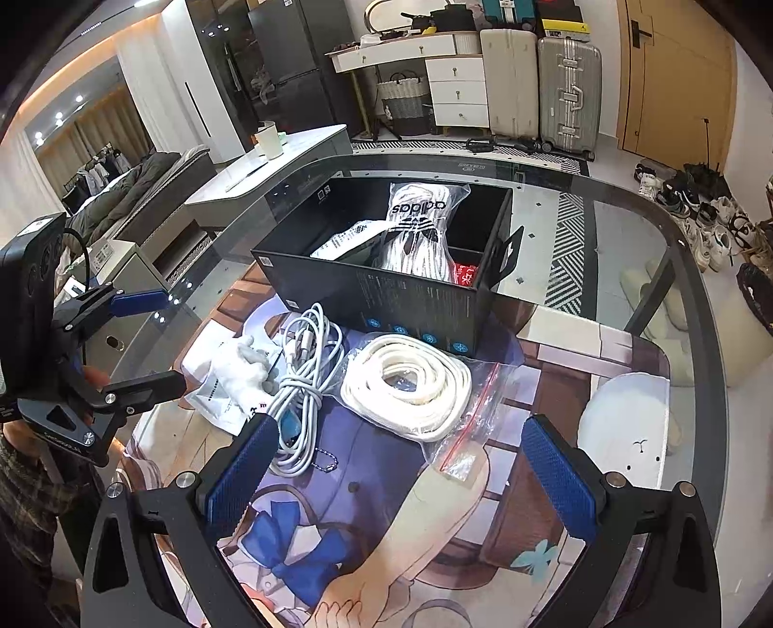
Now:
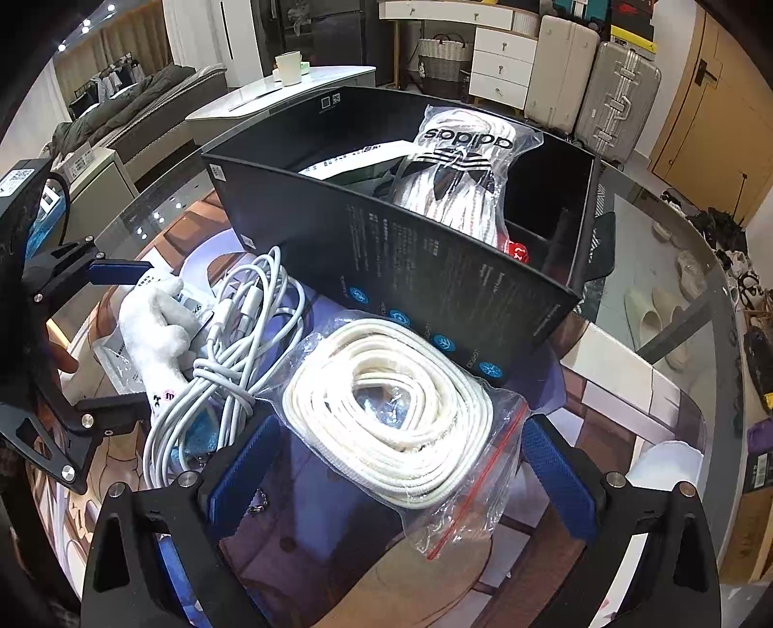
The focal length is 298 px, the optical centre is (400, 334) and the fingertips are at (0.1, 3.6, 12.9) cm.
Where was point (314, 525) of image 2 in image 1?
[369, 470]
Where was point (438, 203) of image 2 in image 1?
[408, 256]
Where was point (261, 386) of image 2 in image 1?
[325, 386]
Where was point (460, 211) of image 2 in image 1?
[421, 258]
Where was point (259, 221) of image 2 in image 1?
[300, 289]
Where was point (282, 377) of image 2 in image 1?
[338, 378]
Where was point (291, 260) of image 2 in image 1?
[328, 309]
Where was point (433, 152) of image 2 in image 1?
[399, 223]
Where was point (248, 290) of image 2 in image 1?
[303, 333]
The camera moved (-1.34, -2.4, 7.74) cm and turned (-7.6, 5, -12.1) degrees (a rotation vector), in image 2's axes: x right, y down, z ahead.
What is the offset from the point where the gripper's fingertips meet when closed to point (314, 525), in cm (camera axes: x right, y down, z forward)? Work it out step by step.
Match in image 1: (369, 470)
Lens distortion: too large to triangulate
Depth ≈ 9.9 cm
Right of the camera ≈ -3.5 cm
Down from the camera ≈ 7.8 cm
From the fingertips = (right, down, depth) - fingertips = (-3.5, 7.8, 9.9) - (0.1, 3.6, 12.9) = (-3.6, 4.2, -3.0) cm
Between the fingers? no
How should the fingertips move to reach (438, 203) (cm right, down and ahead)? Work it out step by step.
Match in image 1: (408, 256)
Lens distortion: too large to triangulate
Depth ≈ 11.5 cm
Right of the camera ≈ 1.6 cm
Down from the camera ≈ -5.5 cm
From the fingertips = (right, down, depth) - fingertips = (1.6, -5.5, 11.5) - (0.1, 3.6, 12.9) = (1.5, -9.1, -1.4) cm
Between the fingers? no
